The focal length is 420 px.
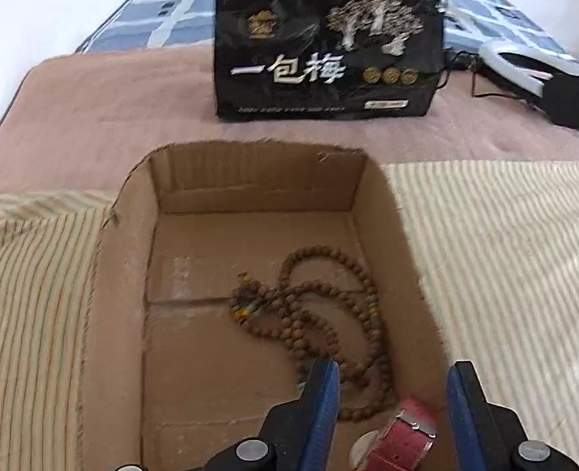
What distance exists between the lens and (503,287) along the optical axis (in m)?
0.284

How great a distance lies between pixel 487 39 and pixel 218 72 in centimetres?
59.9

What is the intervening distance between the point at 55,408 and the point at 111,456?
0.255 ft

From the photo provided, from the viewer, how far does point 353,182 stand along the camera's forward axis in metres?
0.303

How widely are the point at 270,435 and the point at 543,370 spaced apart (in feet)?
0.791

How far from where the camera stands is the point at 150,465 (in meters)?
0.199

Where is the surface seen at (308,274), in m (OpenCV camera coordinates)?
(0.013, 0.026, 0.285)

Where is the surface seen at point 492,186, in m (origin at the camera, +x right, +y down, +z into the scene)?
(0.190, -0.049, 0.362)

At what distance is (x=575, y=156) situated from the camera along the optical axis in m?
0.419

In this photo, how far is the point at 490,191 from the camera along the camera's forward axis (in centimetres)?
35.7

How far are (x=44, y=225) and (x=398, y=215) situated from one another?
0.286 meters

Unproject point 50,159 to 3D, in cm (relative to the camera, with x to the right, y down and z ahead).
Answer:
(-24.9, -7.9, 37.1)

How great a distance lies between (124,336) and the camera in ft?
0.744

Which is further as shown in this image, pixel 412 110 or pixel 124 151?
pixel 412 110

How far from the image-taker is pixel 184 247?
0.967ft

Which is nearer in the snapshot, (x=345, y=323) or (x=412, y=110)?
(x=345, y=323)

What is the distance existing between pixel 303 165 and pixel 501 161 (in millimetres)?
224

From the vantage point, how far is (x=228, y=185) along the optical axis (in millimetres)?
307

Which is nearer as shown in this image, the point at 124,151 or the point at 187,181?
the point at 187,181

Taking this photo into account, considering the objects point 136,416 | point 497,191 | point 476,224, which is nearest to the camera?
point 136,416

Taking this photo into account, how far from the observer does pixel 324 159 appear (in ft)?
0.956

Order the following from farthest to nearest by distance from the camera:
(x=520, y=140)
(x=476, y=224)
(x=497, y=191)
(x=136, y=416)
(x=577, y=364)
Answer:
(x=520, y=140), (x=497, y=191), (x=476, y=224), (x=577, y=364), (x=136, y=416)

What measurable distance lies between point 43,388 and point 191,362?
0.355ft
